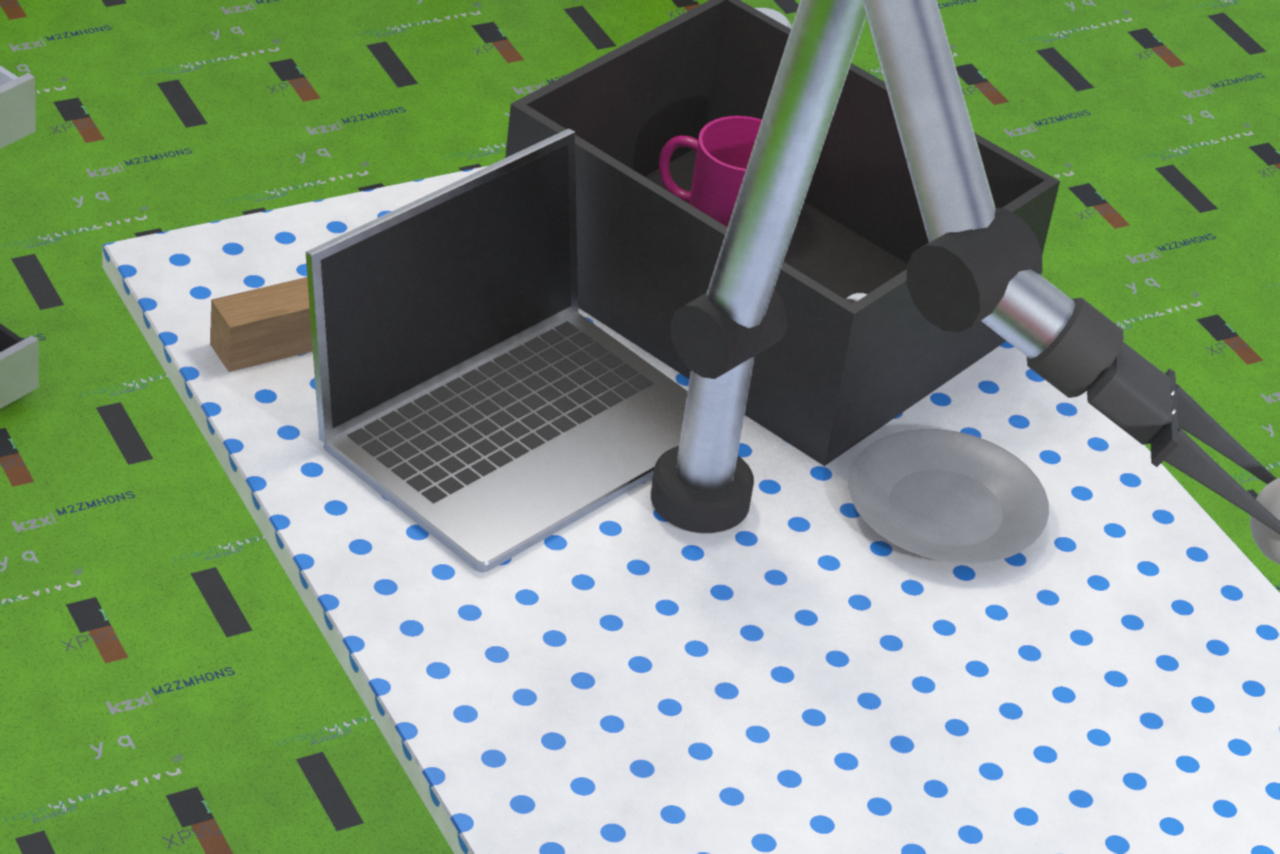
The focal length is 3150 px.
The plate near x=948, y=496 is how far from the laptop near x=481, y=363? Report lengths in feet. Digits only. Answer: 1.4
what depth is the plate near x=948, y=496 at
Report lengths in feet. Digits only. Answer: 9.0
Along the viewing direction, how far away is the block near x=261, y=325? Report lengths in feet. Digits only. Answer: 9.0
